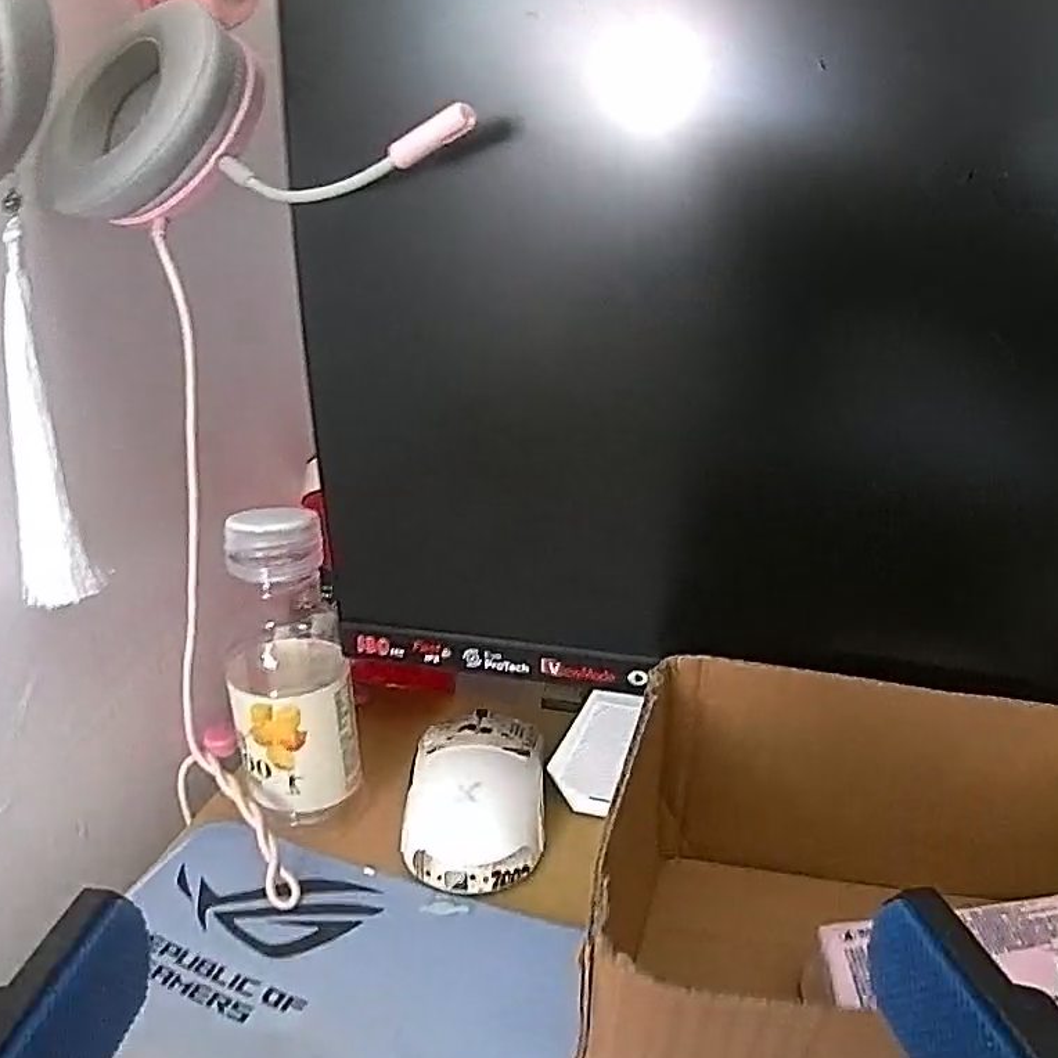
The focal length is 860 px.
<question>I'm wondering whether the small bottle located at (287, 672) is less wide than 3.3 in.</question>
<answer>Yes</answer>
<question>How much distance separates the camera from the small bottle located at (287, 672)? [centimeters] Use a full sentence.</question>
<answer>In this image, the depth of the small bottle located at (287, 672) is roughly 35.9 cm.</answer>
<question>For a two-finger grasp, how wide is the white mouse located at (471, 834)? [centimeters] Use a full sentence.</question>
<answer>The real-world width of the white mouse located at (471, 834) is close to 6.0 cm.</answer>
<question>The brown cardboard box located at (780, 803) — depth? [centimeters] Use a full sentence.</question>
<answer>From where the picture was taken, the brown cardboard box located at (780, 803) is about 33.0 cm away.</answer>
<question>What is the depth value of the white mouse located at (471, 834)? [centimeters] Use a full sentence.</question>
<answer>The white mouse located at (471, 834) is at a depth of 35.8 cm.</answer>
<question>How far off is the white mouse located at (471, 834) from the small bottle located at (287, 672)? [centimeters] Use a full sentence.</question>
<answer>The direct distance between the small bottle located at (287, 672) and the white mouse located at (471, 834) works out to 10.5 cm.</answer>
